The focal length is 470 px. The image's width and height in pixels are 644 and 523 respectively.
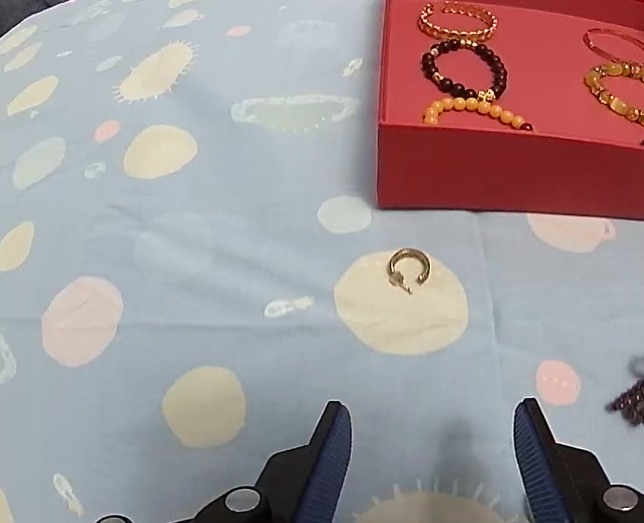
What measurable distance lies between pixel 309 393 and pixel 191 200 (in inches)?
4.63

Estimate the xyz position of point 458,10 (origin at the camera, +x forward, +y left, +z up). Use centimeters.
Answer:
(32.0, -9.7, 20.1)

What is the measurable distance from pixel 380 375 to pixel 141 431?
0.099 m

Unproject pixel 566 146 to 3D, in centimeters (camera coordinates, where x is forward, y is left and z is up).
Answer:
(16.5, -9.6, 4.8)

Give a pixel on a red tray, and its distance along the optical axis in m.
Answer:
(581, 188), 0.183 m

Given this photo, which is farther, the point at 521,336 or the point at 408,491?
the point at 521,336

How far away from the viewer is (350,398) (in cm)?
16.6

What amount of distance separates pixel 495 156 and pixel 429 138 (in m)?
0.029

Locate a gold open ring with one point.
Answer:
(409, 269)

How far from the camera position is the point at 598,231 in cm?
19.4

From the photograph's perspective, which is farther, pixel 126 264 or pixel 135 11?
pixel 135 11

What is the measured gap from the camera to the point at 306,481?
0.085 m

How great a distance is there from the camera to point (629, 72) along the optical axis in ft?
0.866

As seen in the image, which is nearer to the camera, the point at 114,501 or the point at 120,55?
the point at 114,501

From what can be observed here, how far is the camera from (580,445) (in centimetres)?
14.2

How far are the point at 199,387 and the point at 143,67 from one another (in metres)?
0.257

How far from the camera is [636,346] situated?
0.160 meters

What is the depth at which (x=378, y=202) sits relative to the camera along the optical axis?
208mm

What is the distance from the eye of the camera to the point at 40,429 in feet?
0.562
